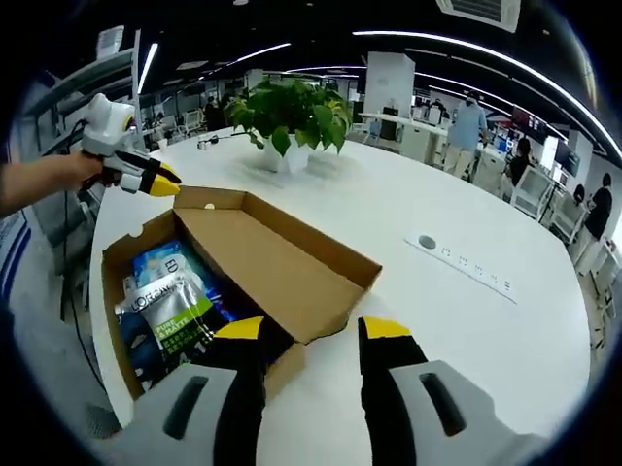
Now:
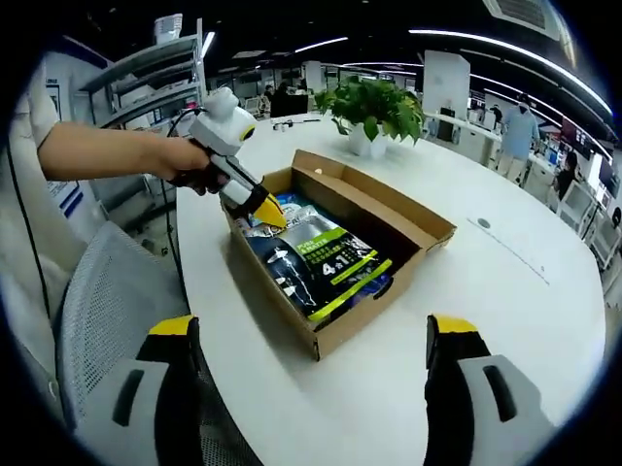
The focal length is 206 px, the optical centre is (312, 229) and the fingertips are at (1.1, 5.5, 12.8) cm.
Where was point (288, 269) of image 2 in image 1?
[145, 359]
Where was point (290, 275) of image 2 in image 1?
[147, 366]
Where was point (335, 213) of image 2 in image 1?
[214, 269]
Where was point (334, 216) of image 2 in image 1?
[212, 275]
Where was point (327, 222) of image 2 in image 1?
[193, 292]
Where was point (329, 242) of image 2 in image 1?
[190, 322]
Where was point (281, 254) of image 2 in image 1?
[140, 339]
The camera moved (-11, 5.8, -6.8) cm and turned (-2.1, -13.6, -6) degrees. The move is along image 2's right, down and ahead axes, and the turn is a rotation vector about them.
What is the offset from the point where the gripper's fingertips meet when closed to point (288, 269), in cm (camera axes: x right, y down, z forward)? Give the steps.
Same point in image 1: (145, 359)
Lens distortion: too large to triangulate
Estimated depth ≈ 22.0 cm
Right of the camera = (x − centre x) × depth / focal length = (288 − 312) × 22.0 / 206 = -2.6 cm
Down from the camera = (y − centre y) × depth / focal length = (269 − 229) × 22.0 / 206 = 4.3 cm
From the fingertips = (right, down, depth) − fingertips = (-2.6, 4.3, 22.0) − (1.1, 5.5, 12.8) = (-3.7, -1.2, 9.2) cm
Between the fingers? no
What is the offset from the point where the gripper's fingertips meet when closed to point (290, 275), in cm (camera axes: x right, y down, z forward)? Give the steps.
Same point in image 1: (147, 366)
Lens distortion: too large to triangulate
Estimated depth ≈ 21.4 cm
Right of the camera ≈ -2.4 cm
Down from the camera ≈ 4.9 cm
From the fingertips = (right, down, depth) − fingertips = (-2.4, 4.9, 21.4) − (1.1, 5.5, 12.8) = (-3.5, -0.6, 8.6) cm
Between the fingers? no
